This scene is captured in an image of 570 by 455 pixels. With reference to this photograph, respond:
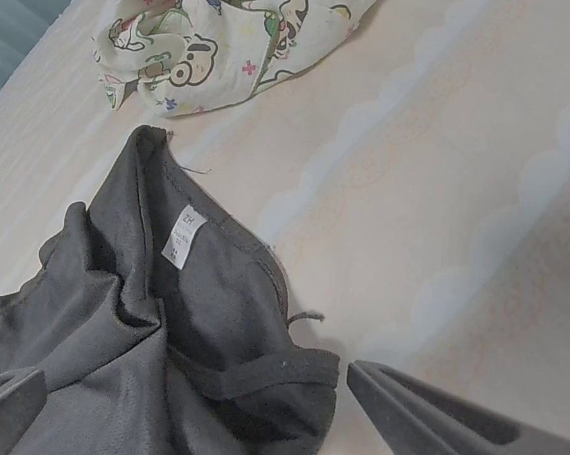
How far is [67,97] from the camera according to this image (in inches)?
14.29

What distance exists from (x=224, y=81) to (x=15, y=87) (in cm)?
86.1

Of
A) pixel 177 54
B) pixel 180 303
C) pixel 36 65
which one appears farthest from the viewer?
pixel 36 65

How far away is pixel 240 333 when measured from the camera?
0.441 feet

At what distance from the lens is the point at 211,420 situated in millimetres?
108

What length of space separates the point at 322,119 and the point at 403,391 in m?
0.13

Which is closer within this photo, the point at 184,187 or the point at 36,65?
the point at 184,187

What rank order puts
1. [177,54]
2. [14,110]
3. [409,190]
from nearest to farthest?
[409,190]
[177,54]
[14,110]

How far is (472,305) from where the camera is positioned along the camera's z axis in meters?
0.11

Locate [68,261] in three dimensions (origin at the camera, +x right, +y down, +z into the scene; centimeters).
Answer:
(-13.2, 2.3, 17.7)

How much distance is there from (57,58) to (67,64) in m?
0.12

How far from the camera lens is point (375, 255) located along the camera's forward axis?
0.13m

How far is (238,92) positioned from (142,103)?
4.47 inches

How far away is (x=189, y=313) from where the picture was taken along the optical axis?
0.502ft

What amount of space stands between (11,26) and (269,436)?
1615mm

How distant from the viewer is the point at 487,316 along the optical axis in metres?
0.11

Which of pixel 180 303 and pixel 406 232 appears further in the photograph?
pixel 180 303

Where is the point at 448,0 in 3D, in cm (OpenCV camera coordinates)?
(9.6, -11.9, 15.8)

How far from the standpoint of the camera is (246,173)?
0.17 meters

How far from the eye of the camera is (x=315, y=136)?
0.540ft

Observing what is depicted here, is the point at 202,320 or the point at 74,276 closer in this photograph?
the point at 202,320

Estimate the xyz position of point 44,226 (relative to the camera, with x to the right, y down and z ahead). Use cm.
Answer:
(-21.7, 0.2, 25.1)

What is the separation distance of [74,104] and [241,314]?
360mm
